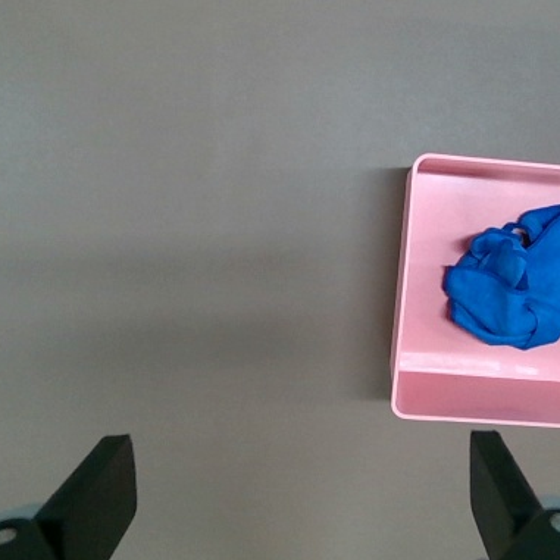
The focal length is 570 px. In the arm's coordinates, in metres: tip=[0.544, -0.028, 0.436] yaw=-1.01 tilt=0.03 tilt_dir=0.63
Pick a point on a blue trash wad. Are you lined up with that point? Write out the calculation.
Blue trash wad: pixel (518, 275)
Spot straight below the gripper: (326, 255)
Gap right in the image ≈ 0.188 m
Gap up in the image ≈ -0.017 m
Image right, in the arm's axes = (cos(yaw), sin(yaw)) = (cos(-1.01), sin(-1.01)) = (0.532, -0.847)
Image up, in the arm's axes = (-sin(yaw), cos(yaw)) = (0.847, 0.532)
Move = gap right × image right + gap up × image up = 0.188 × (0.532, -0.847) + (-0.017) × (0.847, 0.532) = (0.086, -0.168) m
New position = tip + move = (0.544, -0.028) + (0.086, -0.168) = (0.630, -0.196) m
Distance to move = √(0.086² + (-0.168)²) = 0.189 m
Lined up (within 0.02 m)? 0.189 ≥ 0.02, so no
